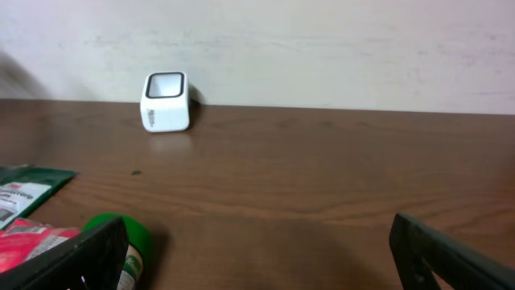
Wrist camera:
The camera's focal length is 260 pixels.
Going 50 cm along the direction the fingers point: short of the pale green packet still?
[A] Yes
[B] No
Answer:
B
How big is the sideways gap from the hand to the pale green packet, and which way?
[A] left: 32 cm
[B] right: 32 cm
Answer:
A
